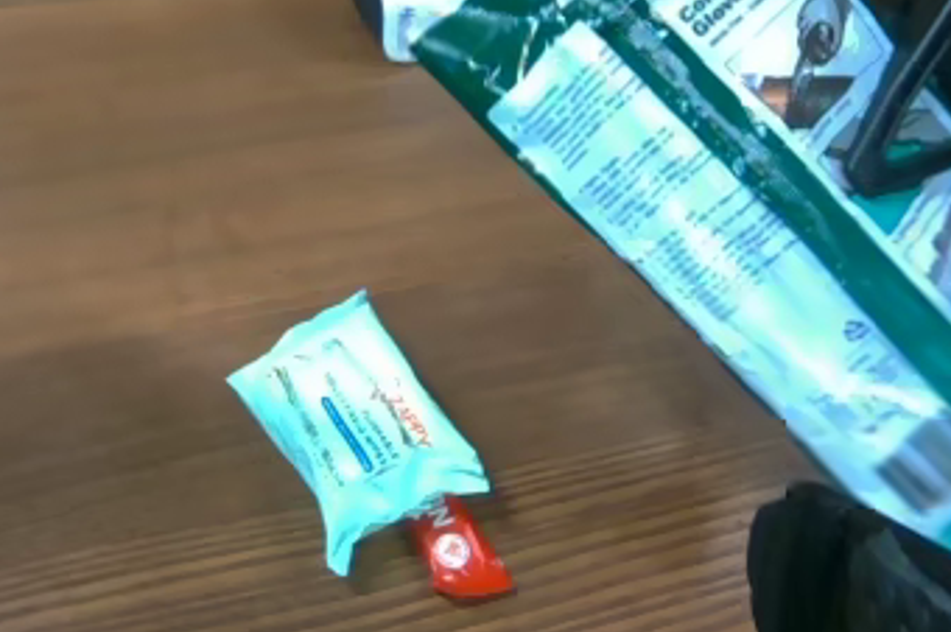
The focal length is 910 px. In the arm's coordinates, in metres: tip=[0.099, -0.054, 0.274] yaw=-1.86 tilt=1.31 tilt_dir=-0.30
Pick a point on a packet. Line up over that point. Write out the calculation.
Packet: at (787, 183)
Spot straight below the gripper: below the picture
Offset right in the picture ~ 0.163 m
Offset up in the picture ~ 0.200 m
Picture right, in the arm's axes = (cos(yaw), sin(yaw)) = (cos(-1.86), sin(-1.86)) = (-0.285, -0.958)
Picture up, in the arm's axes = (-sin(yaw), cos(yaw)) = (0.958, -0.285)
Move = offset right * picture right + offset up * picture up = 0.163 * (-0.285, -0.958) + 0.200 * (0.958, -0.285) = (0.145, -0.213) m
New position = tip + move = (0.099, -0.054) + (0.145, -0.213) = (0.244, -0.267) m
Length of the move = sqrt(0.145**2 + (-0.213)**2) = 0.258 m
Lined up before the move (within 0.02 m)? 0.258 >= 0.02, so no
